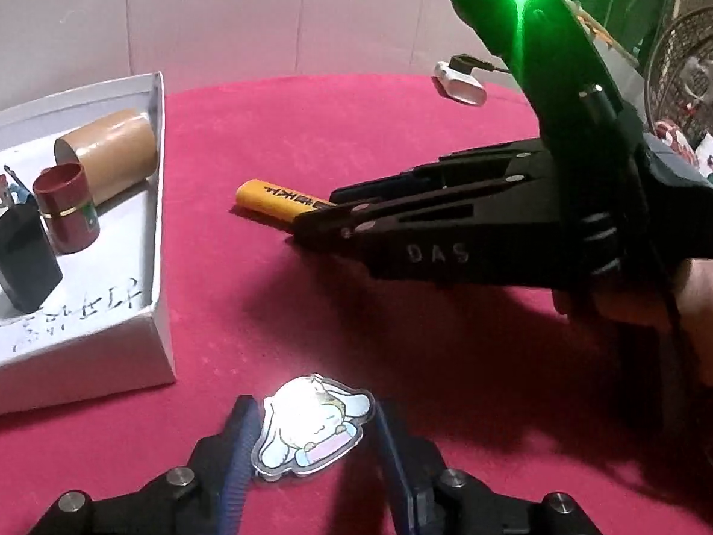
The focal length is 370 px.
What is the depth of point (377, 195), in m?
0.179
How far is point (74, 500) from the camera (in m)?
0.064
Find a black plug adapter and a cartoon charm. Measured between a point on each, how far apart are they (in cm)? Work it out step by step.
Black plug adapter: at (18, 266), depth ≈ 12.0 cm
Cartoon charm: at (313, 426), depth ≈ 11.2 cm
Difference in the image plane ≈ 13.7 cm
Depth difference = 12.0 - 11.2 = 0.8 cm
Straight-line distance = √(difference in the image plane² + depth difference²) = √(13.7² + 0.8²) = 13.7 cm
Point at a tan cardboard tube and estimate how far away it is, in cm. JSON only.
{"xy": [115, 147], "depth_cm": 16.5}
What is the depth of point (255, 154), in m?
0.242
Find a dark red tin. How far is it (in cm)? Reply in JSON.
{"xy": [69, 209], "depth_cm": 14.6}
